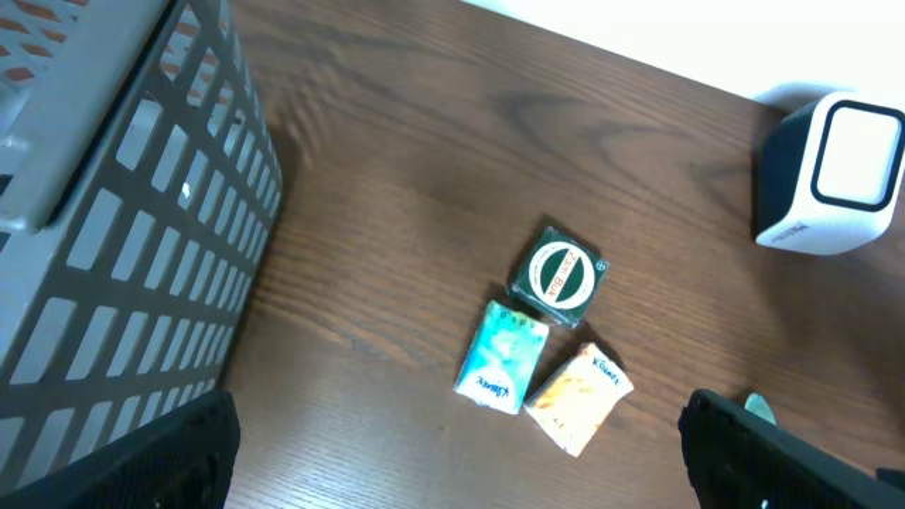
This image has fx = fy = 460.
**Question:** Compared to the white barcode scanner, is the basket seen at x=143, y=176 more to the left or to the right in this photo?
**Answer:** left

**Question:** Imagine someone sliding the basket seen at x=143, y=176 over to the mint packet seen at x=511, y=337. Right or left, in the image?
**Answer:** right

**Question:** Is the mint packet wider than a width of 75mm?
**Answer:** No.

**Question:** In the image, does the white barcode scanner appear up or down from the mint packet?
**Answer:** up

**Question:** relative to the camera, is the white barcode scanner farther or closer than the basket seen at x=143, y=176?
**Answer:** farther

